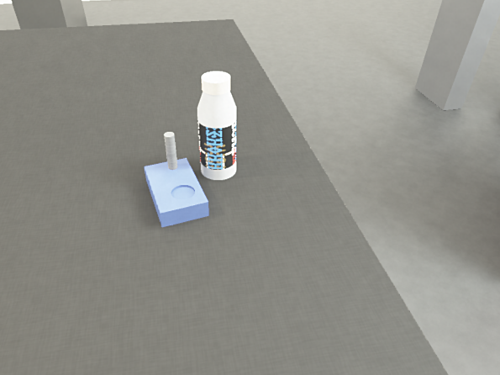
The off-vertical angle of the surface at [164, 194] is 90 degrees.
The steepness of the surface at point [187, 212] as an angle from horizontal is 90 degrees.
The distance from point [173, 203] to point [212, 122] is 9.7cm.
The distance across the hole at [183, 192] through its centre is 2.5cm.
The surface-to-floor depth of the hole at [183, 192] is 0.3cm.
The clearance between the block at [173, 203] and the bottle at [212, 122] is 1.5cm.
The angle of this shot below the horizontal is 38 degrees.
